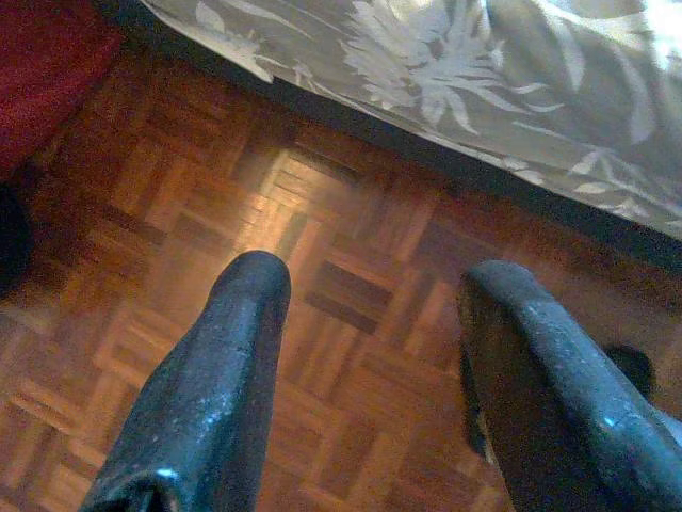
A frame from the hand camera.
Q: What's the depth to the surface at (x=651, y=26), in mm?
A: 273 mm
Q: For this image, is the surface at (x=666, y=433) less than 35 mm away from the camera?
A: no
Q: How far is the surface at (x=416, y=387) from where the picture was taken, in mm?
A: 666 mm
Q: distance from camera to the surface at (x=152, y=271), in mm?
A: 694 mm
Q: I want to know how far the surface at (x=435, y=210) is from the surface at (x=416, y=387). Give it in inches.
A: 11.0 in
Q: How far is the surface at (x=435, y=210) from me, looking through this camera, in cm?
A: 67.6 cm
